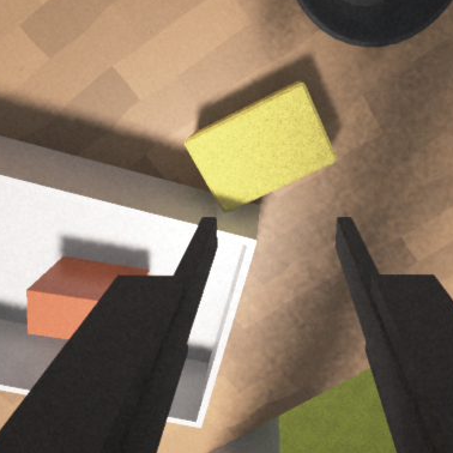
Q: how far forward along the tool axis is the sponge at (261, 146) relative to the finger tips
A: About 11.2 cm.
Q: how far forward along the tool axis is the block at (70, 294) relative to the finger tips
A: About 9.6 cm.
Q: how far forward along the tool axis is the bin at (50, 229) relative to the finger tips
A: About 14.5 cm.
Q: how far forward along the tool axis is the surface at (445, 77) relative to the finger tips
A: About 15.1 cm.
Q: how far forward along the tool axis is the surface at (30, 49) relative to the finger tips
A: About 14.8 cm.
